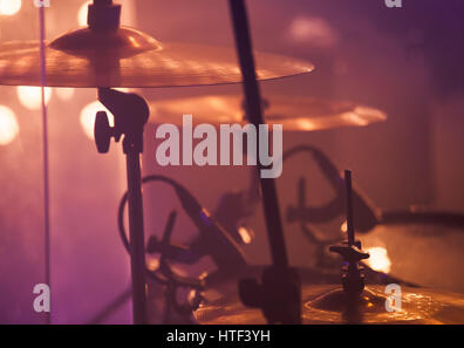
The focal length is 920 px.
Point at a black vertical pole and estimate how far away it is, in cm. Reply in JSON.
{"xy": [349, 209], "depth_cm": 122.1}
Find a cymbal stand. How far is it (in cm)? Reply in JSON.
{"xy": [132, 149], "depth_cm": 134.4}
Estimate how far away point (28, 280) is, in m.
1.86
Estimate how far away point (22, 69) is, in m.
1.29
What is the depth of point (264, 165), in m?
1.00
